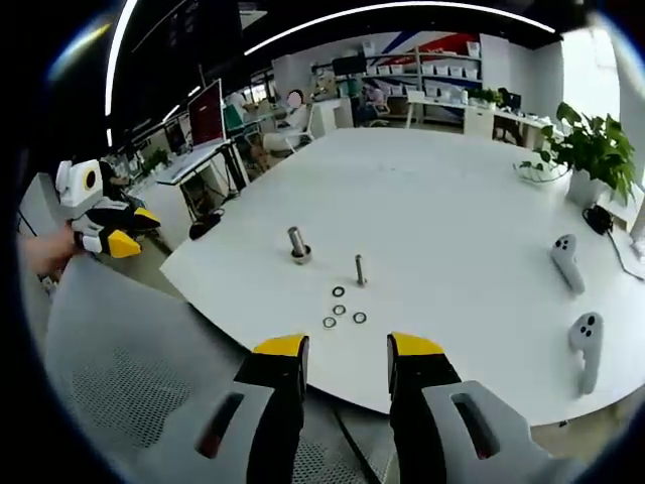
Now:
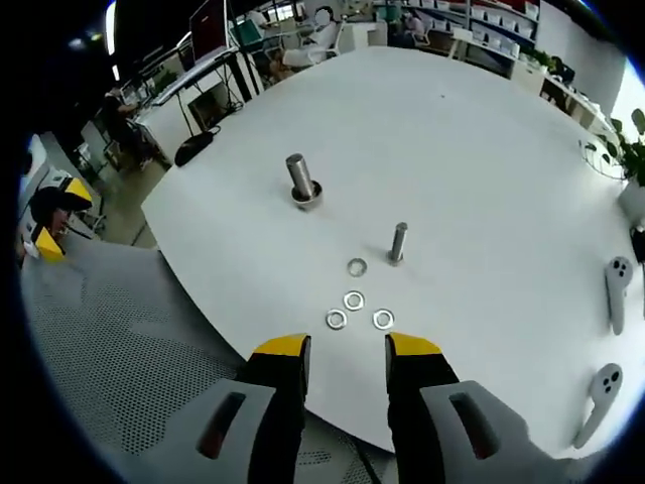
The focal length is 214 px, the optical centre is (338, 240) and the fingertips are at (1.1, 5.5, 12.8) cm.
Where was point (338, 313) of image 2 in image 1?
[330, 317]
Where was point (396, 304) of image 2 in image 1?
[367, 308]
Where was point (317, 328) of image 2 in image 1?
[315, 330]
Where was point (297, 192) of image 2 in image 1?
[295, 252]
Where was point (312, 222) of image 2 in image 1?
[306, 271]
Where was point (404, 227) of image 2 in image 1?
[360, 257]
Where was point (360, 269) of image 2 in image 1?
[340, 292]
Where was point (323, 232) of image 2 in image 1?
[314, 276]
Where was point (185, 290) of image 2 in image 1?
[214, 324]
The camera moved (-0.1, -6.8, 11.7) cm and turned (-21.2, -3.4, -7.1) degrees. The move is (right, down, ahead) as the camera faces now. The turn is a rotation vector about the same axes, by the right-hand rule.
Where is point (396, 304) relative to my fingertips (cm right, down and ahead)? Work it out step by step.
In image 1: (367, 308)
Lens distortion: small
Corrected for the turn = (367, 308) rotated by (21.2, 3.4, 7.1) degrees = (375, 231)
Disparity in y = 231 − 304 = -73 px
Pixels from centre = 231 − 240 = -9 px
Depth = (focal length × move down − pixels from centre × move ahead) ÷ disparity = (214 × (-6.8) − (-9) × 11.7) ÷ (-73) = (-1455.2 − (-105.3)) ÷ (-73) = -1349.9 ÷ (-73) = 18.5 cm
Right of the camera ≈ 5.3 cm
Down from the camera ≈ 5.8 cm
From the fingertips = (right, down, depth) − fingertips = (5.3, 5.8, 18.5) − (1.1, 5.5, 12.8) = (4.2, 0.3, 5.7) cm
Between the fingers? no
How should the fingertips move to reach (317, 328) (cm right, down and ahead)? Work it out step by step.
In image 1: (315, 330)
Lens distortion: small
Corrected for the turn = (315, 330) rotated by (21.2, 3.4, 7.1) degrees = (324, 244)
Disparity in y = 244 − 328 = -84 px
Pixels from centre = 244 − 240 = 4 px
Depth = (focal length × move down − pixels from centre × move ahead) ÷ disparity = (214 × (-6.8) − 4 × 11.7) ÷ (-84) = (-1455.2 − 46.8) ÷ (-84) = -1502 ÷ (-84) = 17.9 cm
Right of the camera ≈ -1.9 cm
Down from the camera ≈ 7.8 cm
From the fingertips = (right, down, depth) − fingertips = (-1.9, 7.8, 17.9) − (1.1, 5.5, 12.8) = (-3.0, 2.3, 5.1) cm
Between the fingers? no
